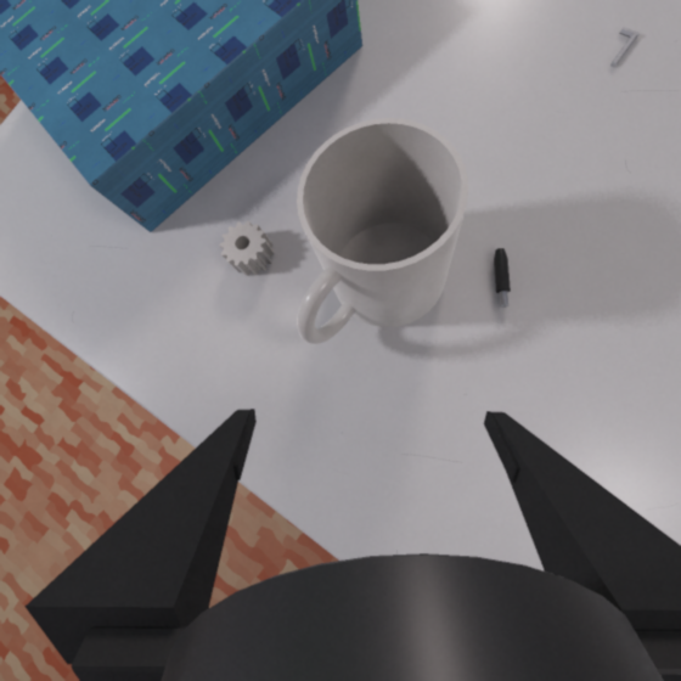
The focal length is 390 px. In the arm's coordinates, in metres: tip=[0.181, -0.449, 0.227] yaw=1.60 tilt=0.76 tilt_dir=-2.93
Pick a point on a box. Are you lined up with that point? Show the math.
Box: pixel (167, 83)
Spot straight below the gripper: (389, 424)
Offset right in the picture ≈ -0.147 m
Offset up in the picture ≈ 0.231 m
Picture right, in the arm's axes = (cos(yaw), sin(yaw)) = (cos(1.60), sin(1.60)) = (-0.029, 1.000)
Picture up, in the arm's axes = (-sin(yaw), cos(yaw)) = (-1.000, -0.029)
Move = offset right × picture right + offset up × picture up = -0.147 × (-0.029, 1.000) + 0.231 × (-1.000, -0.029) = (-0.227, -0.154) m
Goal = tip + move = (0.181, -0.449) + (-0.227, -0.154) = (-0.046, -0.603) m
Distance to move = √((-0.227)² + (-0.154)²) = 0.274 m
Lined up (within 0.02 m)? 0.274 ≥ 0.02, so no
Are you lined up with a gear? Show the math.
Gear: pixel (252, 254)
Spot straight below the gripper: (389, 424)
Offset right in the picture ≈ -0.096 m
Offset up in the picture ≈ 0.120 m
Picture right, in the arm's axes = (cos(yaw), sin(yaw)) = (cos(1.60), sin(1.60)) = (-0.029, 1.000)
Picture up, in the arm's axes = (-sin(yaw), cos(yaw)) = (-1.000, -0.029)
Move = offset right × picture right + offset up × picture up = -0.096 × (-0.029, 1.000) + 0.120 × (-1.000, -0.029) = (-0.117, -0.099) m
Goal = tip + move = (0.181, -0.449) + (-0.117, -0.099) = (0.064, -0.548) m
Distance to move = √((-0.117)² + (-0.099)²) = 0.153 m
Lined up (within 0.02 m)? 0.153 ≥ 0.02, so no
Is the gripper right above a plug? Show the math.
Plug: pixel (501, 276)
Spot straight below the gripper: (389, 424)
Offset right in the picture ≈ 0.077 m
Offset up in the picture ≈ 0.098 m
Picture right, in the arm's axes = (cos(yaw), sin(yaw)) = (cos(1.60), sin(1.60)) = (-0.029, 1.000)
Picture up, in the arm's axes = (-sin(yaw), cos(yaw)) = (-1.000, -0.029)
Move = offset right × picture right + offset up × picture up = 0.077 × (-0.029, 1.000) + 0.098 × (-1.000, -0.029) = (-0.100, 0.074) m
Goal = tip + move = (0.181, -0.449) + (-0.100, 0.074) = (0.081, -0.375) m
Distance to move = √((-0.100)² + 0.074²) = 0.124 m
Lined up (within 0.02 m)? 0.124 ≥ 0.02, so no
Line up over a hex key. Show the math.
Hex key: pixel (628, 44)
Spot straight below the gripper: (389, 424)
Offset right in the picture ≈ 0.182 m
Offset up in the picture ≈ 0.279 m
Picture right, in the arm's axes = (cos(yaw), sin(yaw)) = (cos(1.60), sin(1.60)) = (-0.029, 1.000)
Picture up, in the arm's axes = (-sin(yaw), cos(yaw)) = (-1.000, -0.029)
Move = offset right × picture right + offset up × picture up = 0.182 × (-0.029, 1.000) + 0.279 × (-1.000, -0.029) = (-0.284, 0.174) m
Goal = tip + move = (0.181, -0.449) + (-0.284, 0.174) = (-0.103, -0.275) m
Distance to move = √((-0.284)² + 0.174²) = 0.333 m
Already lined up (within 0.02 m)? 0.333 ≥ 0.02, so no
